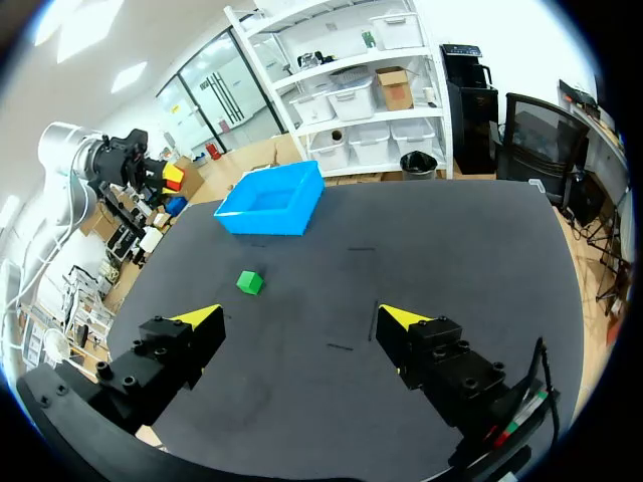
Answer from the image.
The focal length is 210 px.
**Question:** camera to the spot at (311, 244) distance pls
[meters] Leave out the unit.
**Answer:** 0.392

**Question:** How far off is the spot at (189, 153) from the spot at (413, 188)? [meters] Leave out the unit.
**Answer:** 5.035

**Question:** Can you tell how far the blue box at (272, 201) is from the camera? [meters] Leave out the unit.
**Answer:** 0.545

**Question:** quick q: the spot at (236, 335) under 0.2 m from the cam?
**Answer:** No

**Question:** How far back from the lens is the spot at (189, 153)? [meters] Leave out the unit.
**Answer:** 4.052

